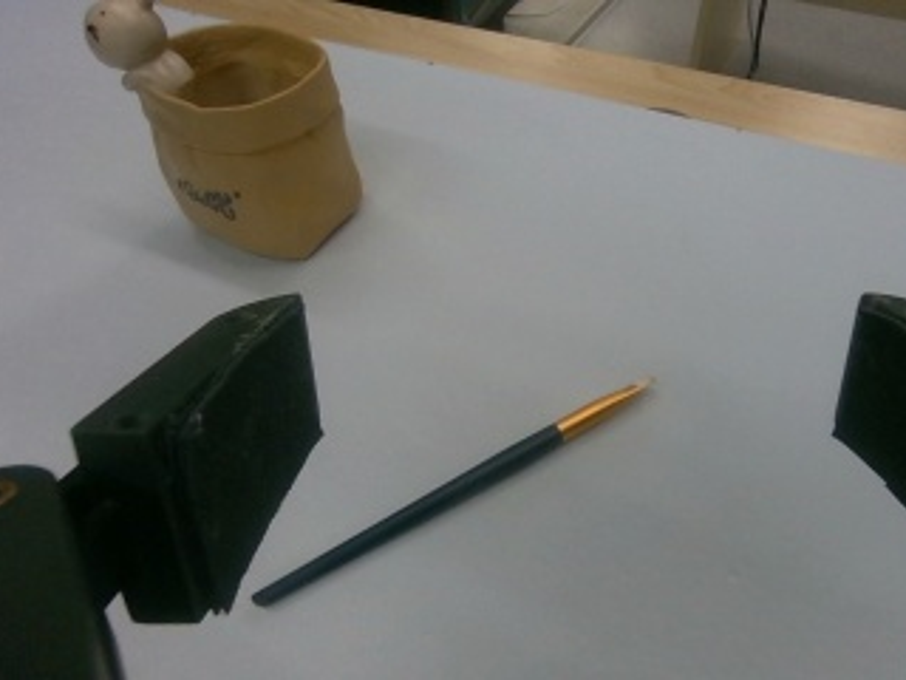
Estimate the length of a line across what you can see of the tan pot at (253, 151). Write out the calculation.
Real size ≈ 8.0 cm
Edge pixels: (160, 166), (342, 120)
Size in the image = sqrt((342 - 160)^2 + (166 - 120)^2) = 188 px
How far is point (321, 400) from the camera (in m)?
0.233
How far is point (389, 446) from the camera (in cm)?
22.1
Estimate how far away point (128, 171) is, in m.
0.329
